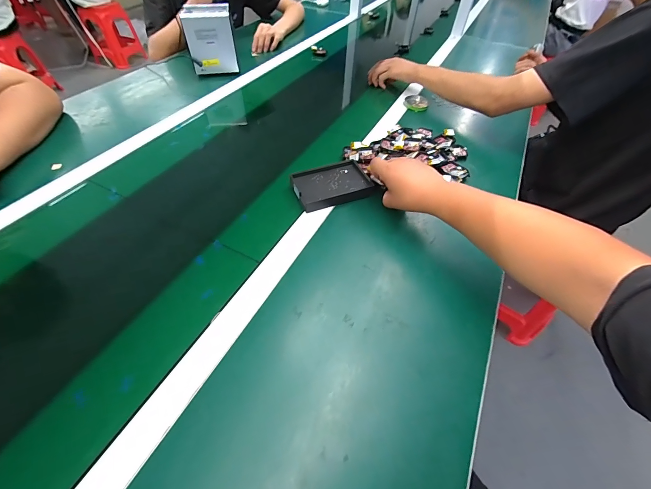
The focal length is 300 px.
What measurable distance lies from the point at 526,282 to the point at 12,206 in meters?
0.82

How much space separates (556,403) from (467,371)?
99.4 cm

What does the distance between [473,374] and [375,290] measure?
0.16 m

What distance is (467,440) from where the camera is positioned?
33.0 centimetres

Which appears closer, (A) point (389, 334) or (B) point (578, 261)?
(B) point (578, 261)

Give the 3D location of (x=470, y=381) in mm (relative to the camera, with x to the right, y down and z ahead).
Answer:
(179, 169, 369)

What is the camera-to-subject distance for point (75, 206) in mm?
818

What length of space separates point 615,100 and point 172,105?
42.17 inches

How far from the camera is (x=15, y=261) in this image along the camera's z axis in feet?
2.48

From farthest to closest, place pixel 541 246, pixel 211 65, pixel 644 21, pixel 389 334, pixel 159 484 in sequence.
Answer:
pixel 211 65 > pixel 644 21 > pixel 389 334 > pixel 541 246 > pixel 159 484

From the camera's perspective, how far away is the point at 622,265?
28.7 centimetres

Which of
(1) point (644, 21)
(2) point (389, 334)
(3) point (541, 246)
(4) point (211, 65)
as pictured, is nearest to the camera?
(3) point (541, 246)

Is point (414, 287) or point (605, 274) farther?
point (414, 287)

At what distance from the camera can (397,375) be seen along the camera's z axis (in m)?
0.37

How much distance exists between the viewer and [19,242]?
2.438 ft

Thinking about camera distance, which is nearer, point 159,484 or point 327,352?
point 159,484

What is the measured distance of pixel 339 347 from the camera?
0.39 m

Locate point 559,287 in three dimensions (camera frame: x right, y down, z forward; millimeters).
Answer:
(257, 47, 327)

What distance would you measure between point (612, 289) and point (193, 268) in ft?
1.64

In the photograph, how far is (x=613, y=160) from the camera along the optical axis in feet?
2.09

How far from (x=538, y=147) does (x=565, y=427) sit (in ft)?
3.04

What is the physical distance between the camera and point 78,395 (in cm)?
34.4

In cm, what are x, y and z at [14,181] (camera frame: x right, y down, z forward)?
(-64.0, -13.0, 61.6)
